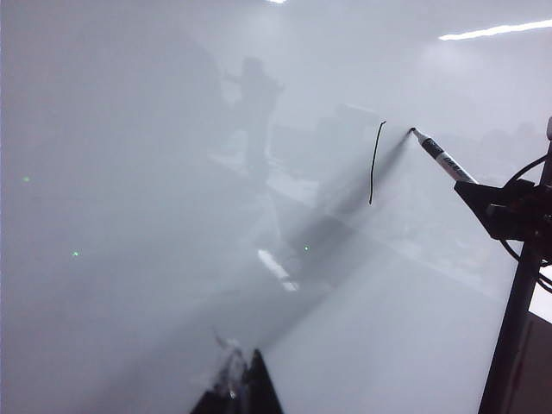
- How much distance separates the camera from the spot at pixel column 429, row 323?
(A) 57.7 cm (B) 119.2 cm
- A
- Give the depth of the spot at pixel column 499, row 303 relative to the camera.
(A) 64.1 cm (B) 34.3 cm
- A
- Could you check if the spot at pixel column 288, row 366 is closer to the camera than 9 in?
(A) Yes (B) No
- B
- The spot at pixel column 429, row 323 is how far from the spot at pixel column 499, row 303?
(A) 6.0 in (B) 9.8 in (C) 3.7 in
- A
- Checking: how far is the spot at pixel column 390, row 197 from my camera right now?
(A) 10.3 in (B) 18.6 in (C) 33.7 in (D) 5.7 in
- B
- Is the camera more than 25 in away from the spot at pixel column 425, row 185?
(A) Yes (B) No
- B
